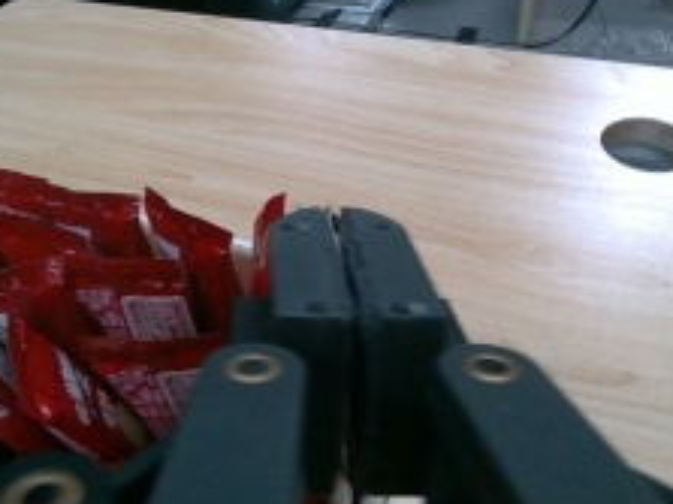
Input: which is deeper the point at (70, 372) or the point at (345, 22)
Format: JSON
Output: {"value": "point at (345, 22)"}
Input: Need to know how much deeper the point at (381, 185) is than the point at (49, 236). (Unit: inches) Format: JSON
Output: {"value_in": 9.2}
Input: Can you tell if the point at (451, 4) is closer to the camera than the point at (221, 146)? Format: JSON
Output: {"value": false}
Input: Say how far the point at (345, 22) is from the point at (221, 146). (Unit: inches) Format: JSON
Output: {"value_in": 56.1}
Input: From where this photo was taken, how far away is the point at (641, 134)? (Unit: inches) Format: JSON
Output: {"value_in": 16.3}
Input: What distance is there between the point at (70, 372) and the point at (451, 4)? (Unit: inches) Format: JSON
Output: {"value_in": 71.6}
